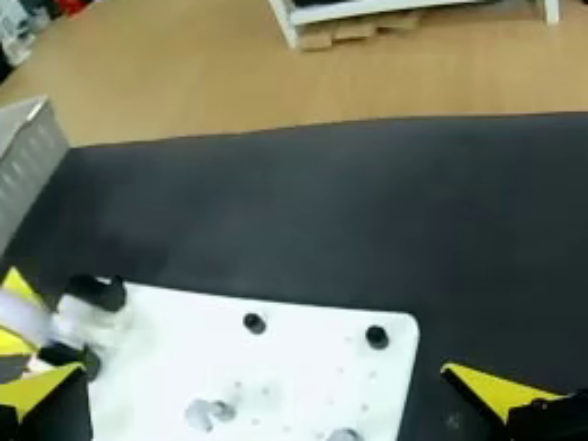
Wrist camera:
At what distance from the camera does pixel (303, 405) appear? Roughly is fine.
About 26 centimeters
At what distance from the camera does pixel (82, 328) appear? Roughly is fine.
About 36 centimeters
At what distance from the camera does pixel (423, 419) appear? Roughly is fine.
About 24 centimeters
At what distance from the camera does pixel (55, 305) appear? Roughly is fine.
About 40 centimeters
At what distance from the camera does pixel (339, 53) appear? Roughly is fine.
About 194 centimeters
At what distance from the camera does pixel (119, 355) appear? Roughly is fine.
About 33 centimeters
